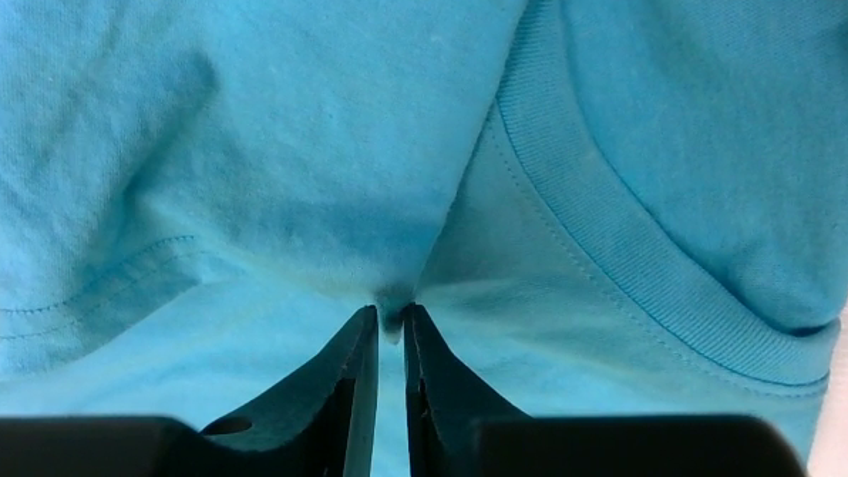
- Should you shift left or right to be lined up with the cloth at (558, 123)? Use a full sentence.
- To line up with the cloth at (558, 123), the gripper must shift right.
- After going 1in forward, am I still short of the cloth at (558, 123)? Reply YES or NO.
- NO.
